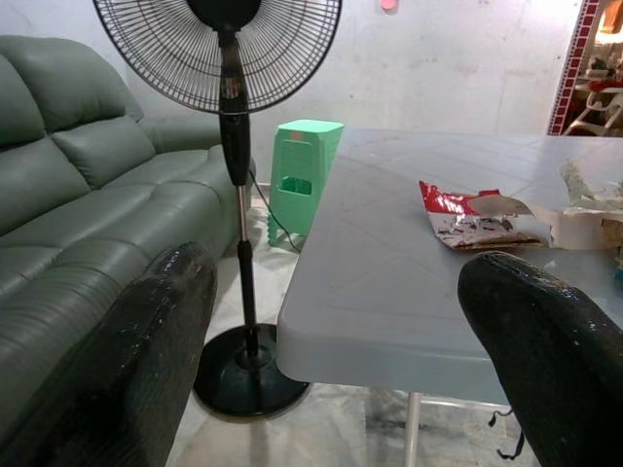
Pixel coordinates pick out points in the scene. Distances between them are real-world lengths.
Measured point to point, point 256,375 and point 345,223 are 87 cm apart.
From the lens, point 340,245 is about 40 cm away.
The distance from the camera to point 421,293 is 32 cm.
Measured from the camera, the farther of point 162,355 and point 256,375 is point 256,375.
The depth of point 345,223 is 45 cm.
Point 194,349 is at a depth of 9 cm.
